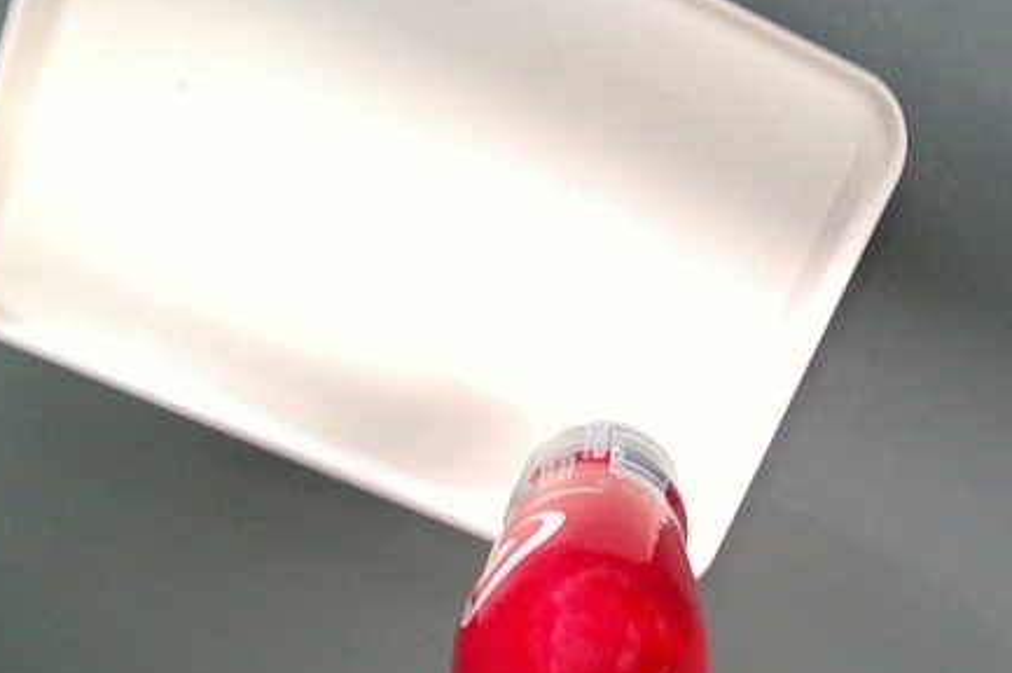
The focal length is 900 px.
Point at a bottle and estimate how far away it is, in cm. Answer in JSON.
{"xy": [580, 646], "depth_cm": 15.4}
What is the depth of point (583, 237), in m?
0.409
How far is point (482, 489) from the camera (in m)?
0.433
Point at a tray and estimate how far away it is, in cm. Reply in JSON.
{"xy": [382, 174], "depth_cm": 39.9}
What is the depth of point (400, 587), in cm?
44.4
